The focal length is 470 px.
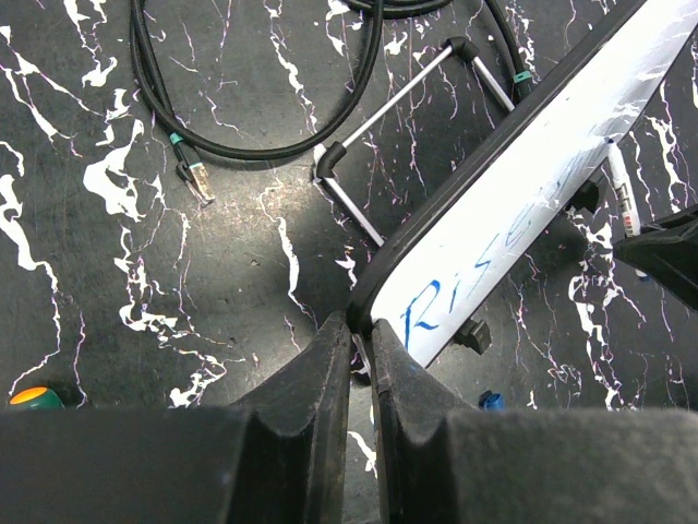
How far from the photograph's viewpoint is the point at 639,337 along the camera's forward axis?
39.8 cm

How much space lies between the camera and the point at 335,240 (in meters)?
0.316

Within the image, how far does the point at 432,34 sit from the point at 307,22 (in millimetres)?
93

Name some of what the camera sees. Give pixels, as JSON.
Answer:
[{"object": "wire stand", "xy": [388, 107]}]

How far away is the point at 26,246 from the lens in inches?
10.31

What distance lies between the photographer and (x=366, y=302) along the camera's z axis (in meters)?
0.126

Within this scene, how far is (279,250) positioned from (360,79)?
0.414 feet

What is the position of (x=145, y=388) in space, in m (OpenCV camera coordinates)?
(-0.119, 0.074, 0.279)

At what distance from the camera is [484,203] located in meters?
0.149

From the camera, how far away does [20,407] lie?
24.1 centimetres

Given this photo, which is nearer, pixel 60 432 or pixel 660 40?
pixel 60 432

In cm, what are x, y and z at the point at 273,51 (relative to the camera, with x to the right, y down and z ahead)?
(-4.8, -13.5, 30.4)

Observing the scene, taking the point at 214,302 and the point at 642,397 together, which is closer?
the point at 214,302

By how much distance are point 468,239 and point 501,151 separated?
42mm

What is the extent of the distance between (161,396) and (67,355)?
0.185ft

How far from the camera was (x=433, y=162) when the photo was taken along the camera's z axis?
33.9cm

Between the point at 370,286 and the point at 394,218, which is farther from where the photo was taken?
the point at 394,218

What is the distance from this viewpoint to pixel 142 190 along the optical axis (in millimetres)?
280
